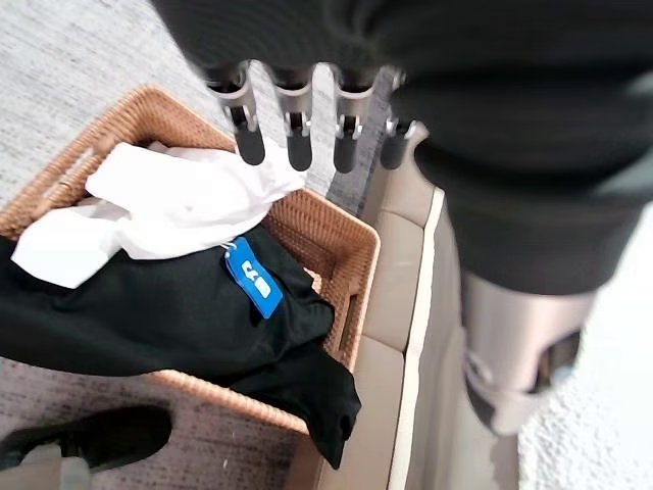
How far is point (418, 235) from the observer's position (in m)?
0.607

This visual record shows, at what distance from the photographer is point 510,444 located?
1.157 ft

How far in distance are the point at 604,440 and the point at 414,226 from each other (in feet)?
1.331

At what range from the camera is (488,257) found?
7.6 cm

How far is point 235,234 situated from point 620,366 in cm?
50.7

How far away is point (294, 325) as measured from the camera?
0.446 meters

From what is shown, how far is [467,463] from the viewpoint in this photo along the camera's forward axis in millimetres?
369

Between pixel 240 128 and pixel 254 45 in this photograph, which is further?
pixel 240 128

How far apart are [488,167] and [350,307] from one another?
43.5 centimetres

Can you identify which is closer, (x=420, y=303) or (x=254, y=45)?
(x=254, y=45)

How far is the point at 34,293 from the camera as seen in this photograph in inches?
11.22

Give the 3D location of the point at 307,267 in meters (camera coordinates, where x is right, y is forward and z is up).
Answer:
(-0.049, 0.580, -0.008)

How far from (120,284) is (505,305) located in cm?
35.3

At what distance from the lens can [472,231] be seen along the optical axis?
0.074 m

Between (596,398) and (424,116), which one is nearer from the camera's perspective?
(424,116)

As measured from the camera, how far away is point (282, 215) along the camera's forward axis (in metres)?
0.498

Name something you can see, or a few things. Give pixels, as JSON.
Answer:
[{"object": "blue tag", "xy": [253, 281]}, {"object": "white cloth", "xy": [195, 199]}, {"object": "black garment", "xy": [154, 307]}]

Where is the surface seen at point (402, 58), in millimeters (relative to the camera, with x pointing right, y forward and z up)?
(13, 61, 39)
